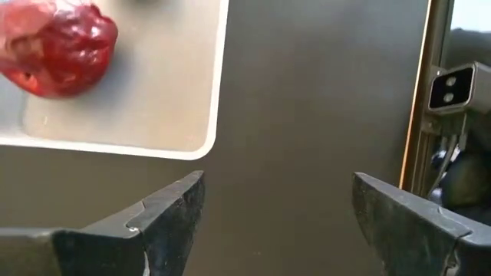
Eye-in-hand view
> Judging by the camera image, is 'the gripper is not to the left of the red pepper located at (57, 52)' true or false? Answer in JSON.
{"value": "true"}
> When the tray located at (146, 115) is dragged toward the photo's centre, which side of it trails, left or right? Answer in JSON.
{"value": "left"}
